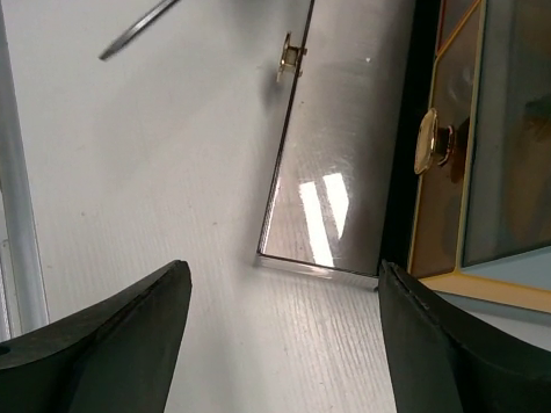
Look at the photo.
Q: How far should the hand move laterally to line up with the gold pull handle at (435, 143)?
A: Right 8.1 cm
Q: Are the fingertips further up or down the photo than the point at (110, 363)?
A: Up
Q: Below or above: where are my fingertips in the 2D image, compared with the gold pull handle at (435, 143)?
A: Below
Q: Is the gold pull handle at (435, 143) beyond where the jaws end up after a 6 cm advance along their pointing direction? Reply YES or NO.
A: YES
